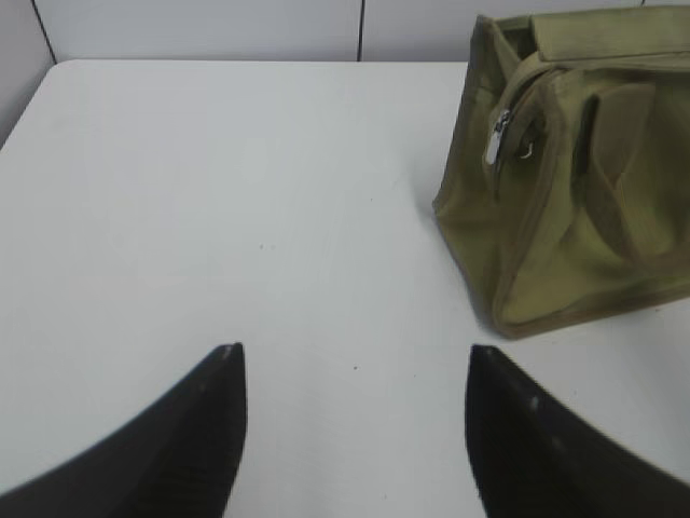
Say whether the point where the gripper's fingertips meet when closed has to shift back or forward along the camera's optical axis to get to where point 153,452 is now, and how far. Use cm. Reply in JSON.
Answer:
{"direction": "back", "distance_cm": 4.5}

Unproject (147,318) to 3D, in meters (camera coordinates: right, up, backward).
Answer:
(-0.152, -0.060, -0.411)

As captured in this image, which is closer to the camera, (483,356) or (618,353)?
(483,356)

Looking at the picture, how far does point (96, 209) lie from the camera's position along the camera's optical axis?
0.490m

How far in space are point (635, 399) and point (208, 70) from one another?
57.4 cm

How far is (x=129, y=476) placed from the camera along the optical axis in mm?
69

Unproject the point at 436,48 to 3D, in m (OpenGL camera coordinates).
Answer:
(0.125, 0.265, -0.731)

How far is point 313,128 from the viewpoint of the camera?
0.588 meters

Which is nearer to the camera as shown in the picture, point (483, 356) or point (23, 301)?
point (483, 356)

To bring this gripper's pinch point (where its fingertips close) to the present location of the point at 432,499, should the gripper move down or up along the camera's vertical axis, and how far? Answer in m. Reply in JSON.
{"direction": "down", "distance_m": 0.127}

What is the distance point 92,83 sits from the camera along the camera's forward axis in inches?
24.98

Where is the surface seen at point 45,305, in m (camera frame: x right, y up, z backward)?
(-0.232, -0.050, -0.416)

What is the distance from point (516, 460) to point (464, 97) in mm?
338

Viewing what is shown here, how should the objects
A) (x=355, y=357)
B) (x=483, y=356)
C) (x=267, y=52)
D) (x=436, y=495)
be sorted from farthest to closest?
1. (x=267, y=52)
2. (x=355, y=357)
3. (x=436, y=495)
4. (x=483, y=356)

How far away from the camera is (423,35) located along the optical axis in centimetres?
71.4

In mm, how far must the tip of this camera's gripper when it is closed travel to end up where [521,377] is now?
37

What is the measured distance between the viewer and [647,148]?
0.345m

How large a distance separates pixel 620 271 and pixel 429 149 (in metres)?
0.237

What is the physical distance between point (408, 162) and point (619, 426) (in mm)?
306

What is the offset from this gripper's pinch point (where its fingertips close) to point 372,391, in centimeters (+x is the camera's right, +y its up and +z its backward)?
(1.7, -7.5, -25.6)

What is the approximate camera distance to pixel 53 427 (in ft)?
1.150

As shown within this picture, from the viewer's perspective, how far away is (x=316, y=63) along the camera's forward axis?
2.258ft

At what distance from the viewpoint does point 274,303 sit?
0.425m

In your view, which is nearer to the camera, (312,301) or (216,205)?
(312,301)

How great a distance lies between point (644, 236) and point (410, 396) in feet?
0.658

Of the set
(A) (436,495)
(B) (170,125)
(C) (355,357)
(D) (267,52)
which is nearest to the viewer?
(A) (436,495)

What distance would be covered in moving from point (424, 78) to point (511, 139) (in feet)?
1.113
